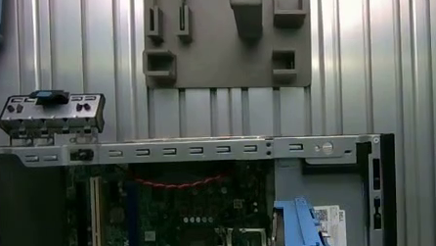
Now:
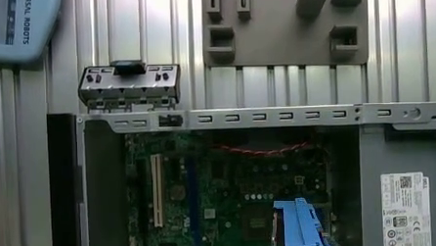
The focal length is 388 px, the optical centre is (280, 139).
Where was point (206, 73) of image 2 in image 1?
[149, 95]
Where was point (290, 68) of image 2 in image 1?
[233, 90]
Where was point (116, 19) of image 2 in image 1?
[59, 39]
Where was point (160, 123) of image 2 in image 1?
[72, 158]
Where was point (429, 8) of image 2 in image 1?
[374, 29]
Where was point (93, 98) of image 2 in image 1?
[15, 128]
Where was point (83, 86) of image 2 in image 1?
[4, 117]
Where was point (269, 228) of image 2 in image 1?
out of view
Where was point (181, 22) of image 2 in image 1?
[124, 42]
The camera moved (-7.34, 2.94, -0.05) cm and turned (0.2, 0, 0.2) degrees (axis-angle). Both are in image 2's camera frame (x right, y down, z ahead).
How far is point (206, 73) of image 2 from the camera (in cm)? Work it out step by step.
Same point in image 1: (149, 95)
Lens distortion: small
Without the rotation = (149, 95) rotated by (-0.2, 0, -0.2) degrees = (149, 97)
Parallax in x = 149 - 206 = -57 px
Pixels from centre = 149 - 280 = -131 px
Depth = (focal length × move right - pixels from centre × move ahead) / parallax = (388 × (-7.34) - (-131) × (-0.05)) / (-57) = (-2847.92 - 6.55) / (-57) = -2854.47 / (-57) = 50.1 cm
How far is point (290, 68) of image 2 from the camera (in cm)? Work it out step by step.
Same point in image 1: (233, 90)
Lens distortion: small
Without the rotation = (233, 90) rotated by (-0.2, 0, -0.2) degrees = (233, 92)
Parallax in x = 233 - 290 = -57 px
Pixels from centre = 233 - 280 = -47 px
Depth = (focal length × move right - pixels from centre × move ahead) / parallax = (388 × (-7.34) - (-47) × (-0.05)) / (-57) = (-2847.92 - 2.35) / (-57) = -2850.27 / (-57) = 50.0 cm
